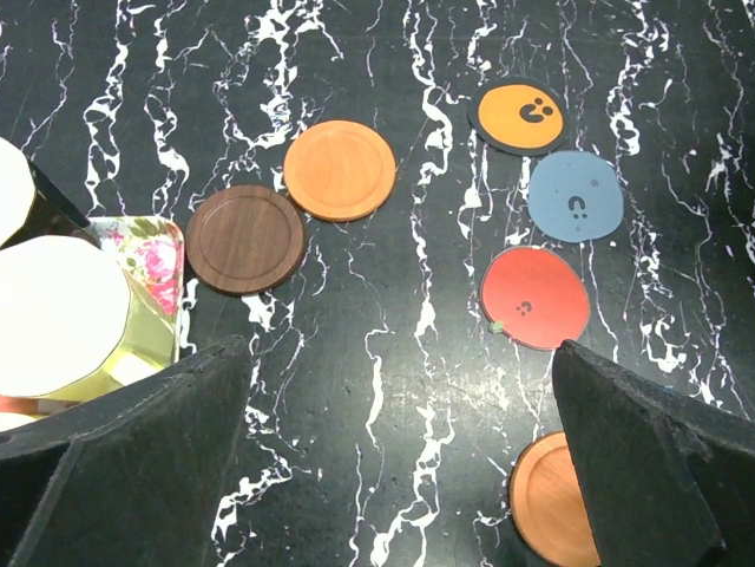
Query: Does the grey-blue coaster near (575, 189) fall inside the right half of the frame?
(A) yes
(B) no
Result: (A)
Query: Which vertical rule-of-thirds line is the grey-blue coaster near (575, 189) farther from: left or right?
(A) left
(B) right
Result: (A)
